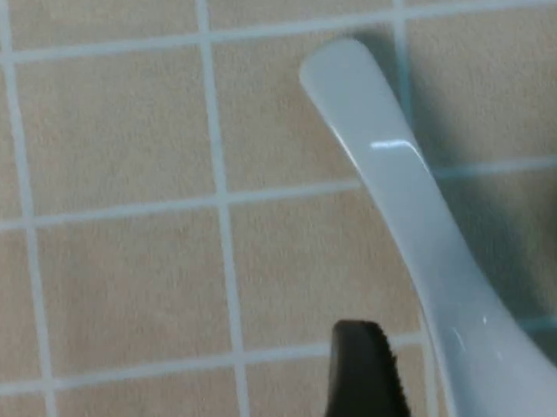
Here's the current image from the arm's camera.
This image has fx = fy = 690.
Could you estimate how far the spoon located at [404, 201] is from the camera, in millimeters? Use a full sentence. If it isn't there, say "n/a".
The spoon located at [404, 201] has a depth from the camera of 167 millimeters.

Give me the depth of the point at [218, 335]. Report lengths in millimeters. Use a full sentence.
Looking through the camera, the point at [218, 335] is about 171 millimeters away.

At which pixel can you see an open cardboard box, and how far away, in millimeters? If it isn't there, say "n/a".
n/a

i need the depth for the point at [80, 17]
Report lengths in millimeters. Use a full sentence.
In camera coordinates, the point at [80, 17] has a depth of 160 millimeters.

